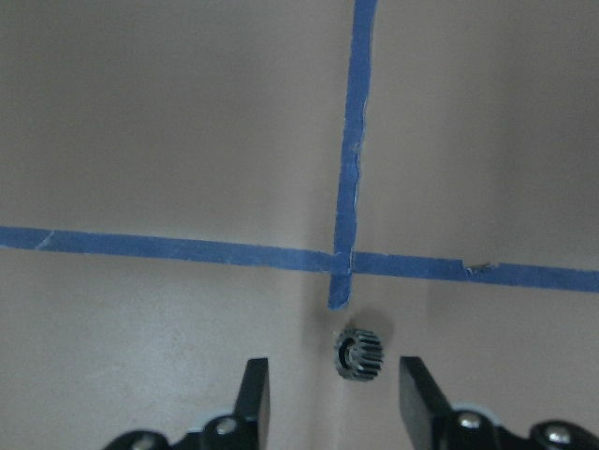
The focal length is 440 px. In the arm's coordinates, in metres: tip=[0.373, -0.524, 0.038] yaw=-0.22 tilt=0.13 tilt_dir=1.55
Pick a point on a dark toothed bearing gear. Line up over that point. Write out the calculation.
Dark toothed bearing gear: at (358, 349)
Going straight down, the gripper lands at: (329, 349)
Error right in the image ≈ 0.013 m
Error up in the image ≈ 0.002 m
Image right, in the arm's axes = (cos(yaw), sin(yaw)) = (cos(-0.22), sin(-0.22)) = (0.976, -0.218)
Image up, in the arm's axes = (-sin(yaw), cos(yaw)) = (0.218, 0.976)
Move = error right × image right + error up × image up = 0.013 × (0.976, -0.218) + 0.002 × (0.218, 0.976) = (0.013, -0.001) m
Target = tip + move = (0.373, -0.524) + (0.013, -0.001) = (0.386, -0.525) m
Length of the move = √(0.013² + (-0.001)²) = 0.013 m
Lined up before moving (within 0.02 m)? 0.013 < 0.02, so yes
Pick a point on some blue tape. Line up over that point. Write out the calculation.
Blue tape: at (358, 74)
Going straight down, the gripper lands at: (329, 349)
Error right in the image ≈ 0.016 m
Error up in the image ≈ 0.126 m
Image right, in the arm's axes = (cos(yaw), sin(yaw)) = (cos(-0.22), sin(-0.22)) = (0.976, -0.218)
Image up, in the arm's axes = (-sin(yaw), cos(yaw)) = (0.218, 0.976)
Move = error right × image right + error up × image up = 0.016 × (0.976, -0.218) + 0.126 × (0.218, 0.976) = (0.043, 0.119) m
Target = tip + move = (0.373, -0.524) + (0.043, 0.119) = (0.416, -0.405) m
Length of the move = √(0.043² + 0.119²) = 0.127 m
Lined up before moving (within 0.02 m)? 0.127 ≥ 0.02, so no
